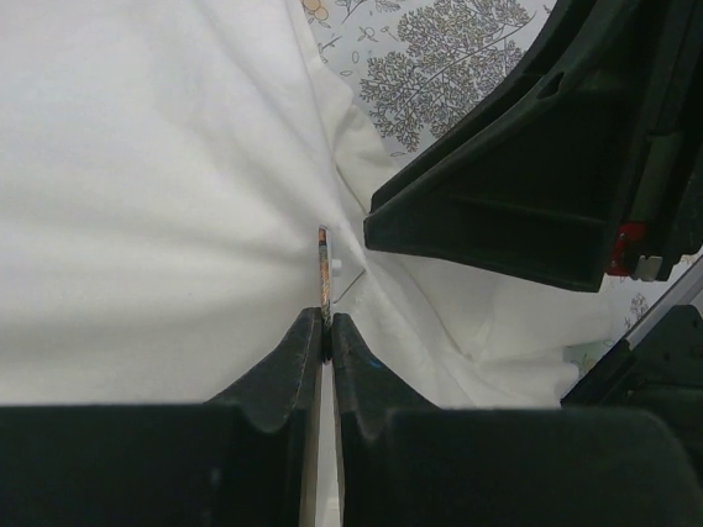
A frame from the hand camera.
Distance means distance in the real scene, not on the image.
direct distance pixel (330,190)–pixel (206,314): 0.08 m.
further back: pixel (379,386) or pixel (206,314): Pixel (206,314).
additional distance pixel (514,36) beyond pixel (660,174): 0.18 m.
pixel (436,32) minus pixel (334,172) depth: 0.06 m.
estimated 3D distance, pixel (436,32) to pixel (334,172): 0.13 m.
pixel (330,190) distance to camera: 0.23 m.
line length pixel (514,36) to pixel (379,386): 0.31 m.
